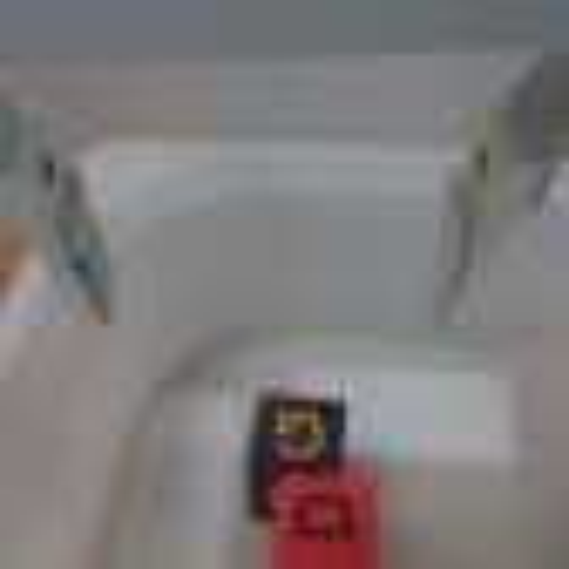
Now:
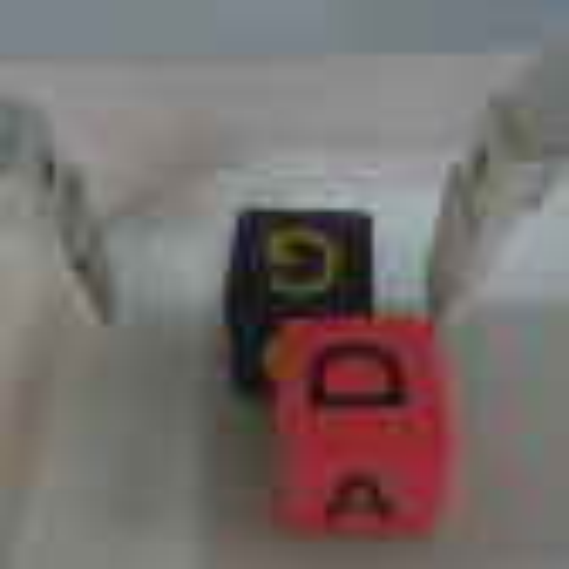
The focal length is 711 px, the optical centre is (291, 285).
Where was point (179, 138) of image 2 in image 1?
[224, 323]
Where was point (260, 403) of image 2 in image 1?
[265, 524]
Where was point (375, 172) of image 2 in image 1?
[361, 355]
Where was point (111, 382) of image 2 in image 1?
[166, 501]
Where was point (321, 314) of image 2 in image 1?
[307, 472]
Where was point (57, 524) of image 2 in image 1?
out of view
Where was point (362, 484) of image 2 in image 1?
out of view
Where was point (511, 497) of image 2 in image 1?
out of view
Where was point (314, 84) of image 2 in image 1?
[321, 294]
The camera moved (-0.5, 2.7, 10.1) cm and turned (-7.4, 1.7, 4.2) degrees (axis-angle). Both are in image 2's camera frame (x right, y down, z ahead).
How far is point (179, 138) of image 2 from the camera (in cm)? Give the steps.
Same point in image 1: (224, 323)
Lens distortion: small
Without the rotation = (224, 323) rotated by (7.4, -1.7, -4.2) degrees = (202, 237)
Disparity in y = 237 − 138 = 99 px
Pixels from centre = 237 − 285 = -48 px
Depth = (focal length × move down − pixels from centre × move ahead) ÷ disparity = (711 × 2.7 − (-48) × 10.1) ÷ 99 = (1919.7 − (-484.8)) ÷ 99 = 2404.5 ÷ 99 = 24.3 cm
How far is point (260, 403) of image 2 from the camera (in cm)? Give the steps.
Same point in image 1: (265, 524)
Lens distortion: small
Without the rotation = (265, 524) rotated by (7.4, -1.7, -4.2) degrees = (259, 428)
Disparity in y = 428 − 403 = 25 px
Pixels from centre = 428 − 285 = 143 px
Depth = (focal length × move down − pixels from centre × move ahead) ÷ disparity = (711 × 2.7 − 143 × 10.1) ÷ 25 = (1919.7 − 1444.3) ÷ 25 = 475.4 ÷ 25 = 19.0 cm
